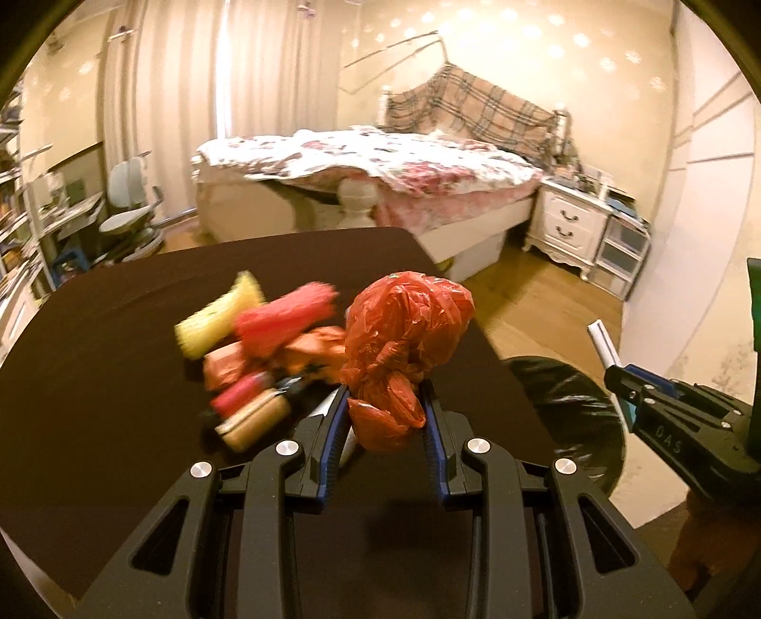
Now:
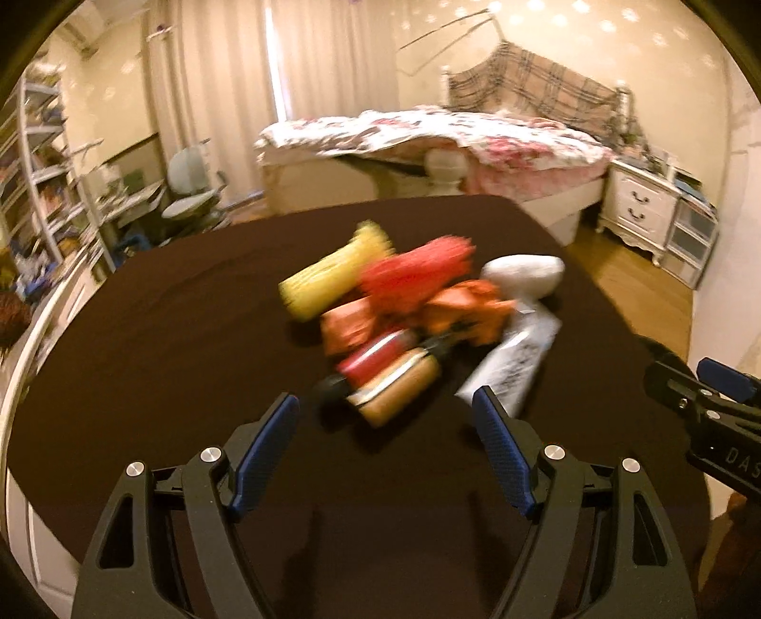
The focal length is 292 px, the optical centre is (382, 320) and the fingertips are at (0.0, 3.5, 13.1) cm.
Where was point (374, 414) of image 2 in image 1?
[233, 442]
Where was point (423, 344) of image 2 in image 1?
[277, 385]
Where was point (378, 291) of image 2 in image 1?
[245, 337]
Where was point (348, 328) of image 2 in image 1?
[222, 368]
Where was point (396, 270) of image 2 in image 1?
[256, 321]
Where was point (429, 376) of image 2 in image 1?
[280, 412]
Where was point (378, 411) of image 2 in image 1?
[237, 440]
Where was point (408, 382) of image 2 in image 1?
[262, 416]
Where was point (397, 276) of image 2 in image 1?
[257, 326]
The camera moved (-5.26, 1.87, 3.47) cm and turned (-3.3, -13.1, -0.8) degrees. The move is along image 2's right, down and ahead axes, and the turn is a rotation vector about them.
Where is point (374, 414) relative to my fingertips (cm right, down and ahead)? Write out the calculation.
In image 1: (233, 442)
Lens distortion: too large to triangulate
Estimated depth ≈ 14.3 cm
Right of the camera ≈ -0.4 cm
Down from the camera ≈ 4.8 cm
Offset = (right, down, depth) - fingertips = (-0.4, 4.8, 14.3) - (0.0, 3.5, 13.1) = (-0.4, 1.3, 1.2) cm
Between the fingers? maybe
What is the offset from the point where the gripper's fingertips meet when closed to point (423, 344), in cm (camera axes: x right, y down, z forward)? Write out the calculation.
In image 1: (277, 385)
Lens distortion: too large to triangulate
Estimated depth ≈ 17.2 cm
Right of the camera = (x - centre x) * depth / focal length = (423 - 382) * 17.2 / 292 = 2.4 cm
Down from the camera = (y - centre y) * depth / focal length = (344 - 320) * 17.2 / 292 = 1.4 cm
Offset = (right, down, depth) - fingertips = (2.4, 1.4, 17.2) - (0.0, 3.5, 13.1) = (2.4, -2.1, 4.1) cm
Between the fingers? no
